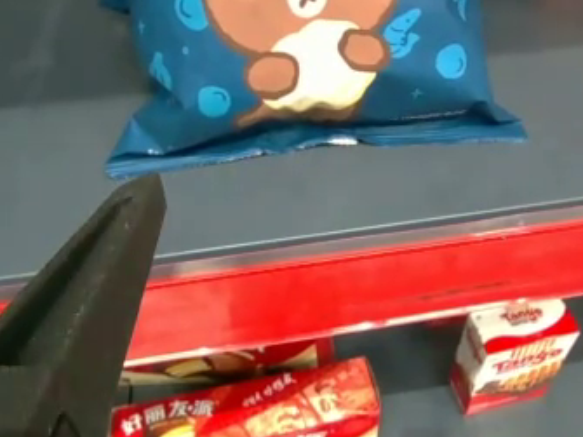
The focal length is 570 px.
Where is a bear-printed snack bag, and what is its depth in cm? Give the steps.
Pixel: (305, 13)
Edges: (134, 38), (481, 38)
Apparent span = 481 - 134 = 347 px
True span ≈ 16.4 cm
Distance from the camera = focal length · true span / apparent span = 570 · 16.4 / 347 = 26.9 cm
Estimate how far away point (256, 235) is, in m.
0.260
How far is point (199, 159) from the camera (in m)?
0.289
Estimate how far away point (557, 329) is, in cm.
55.8
